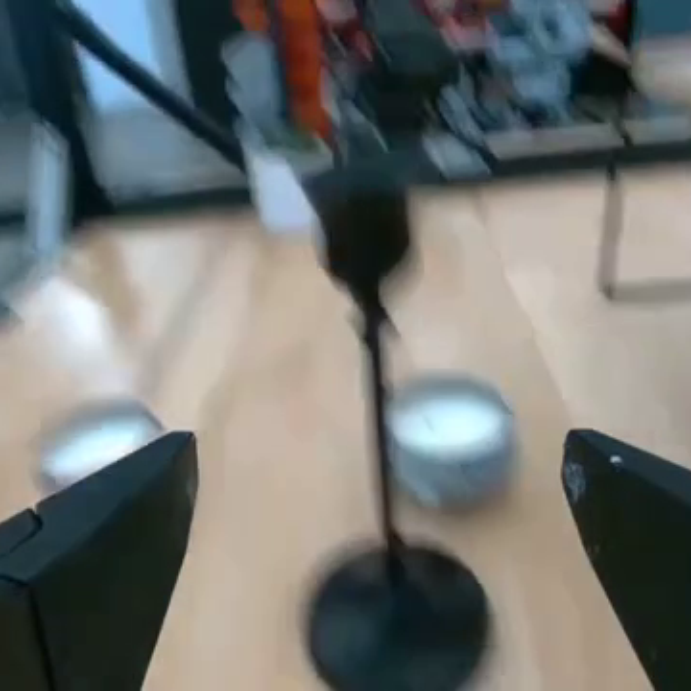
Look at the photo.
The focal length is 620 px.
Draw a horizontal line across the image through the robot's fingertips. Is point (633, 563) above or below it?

below

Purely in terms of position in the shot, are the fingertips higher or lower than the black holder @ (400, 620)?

higher

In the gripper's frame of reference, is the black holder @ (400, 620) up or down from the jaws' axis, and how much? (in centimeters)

down by 11.5 cm

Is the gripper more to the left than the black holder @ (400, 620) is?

yes

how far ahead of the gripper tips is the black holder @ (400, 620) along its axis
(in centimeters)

7.9 cm

